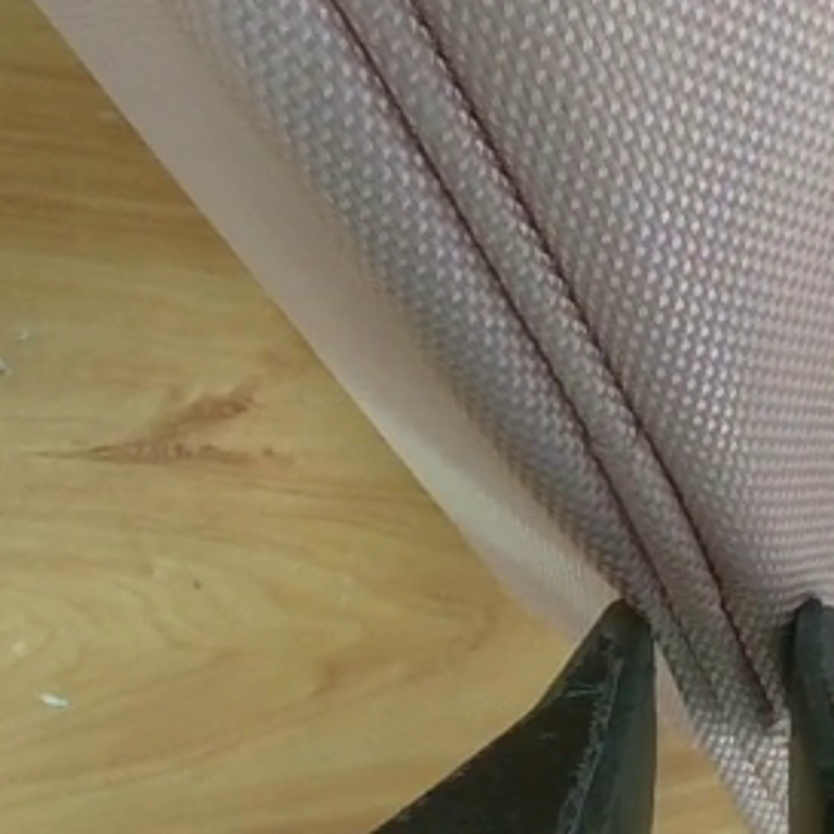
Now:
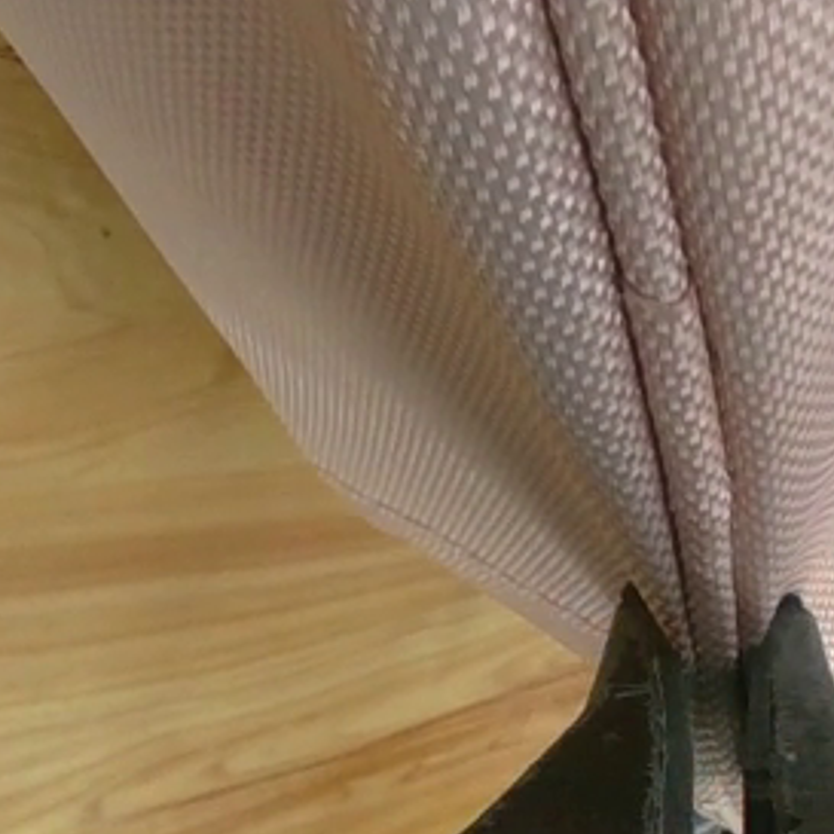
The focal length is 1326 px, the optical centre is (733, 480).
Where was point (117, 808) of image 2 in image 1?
out of view
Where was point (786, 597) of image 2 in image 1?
moved
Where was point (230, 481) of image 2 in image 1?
[343, 776]
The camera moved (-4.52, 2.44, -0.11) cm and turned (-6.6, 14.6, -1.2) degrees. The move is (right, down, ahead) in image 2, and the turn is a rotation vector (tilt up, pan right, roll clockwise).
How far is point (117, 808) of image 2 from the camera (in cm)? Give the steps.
In image 1: out of view, so can't triangulate
Depth ≈ 22.9 cm
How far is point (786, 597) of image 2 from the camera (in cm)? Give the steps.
In image 1: it moved, so can't triangulate
Depth ≈ 13.7 cm
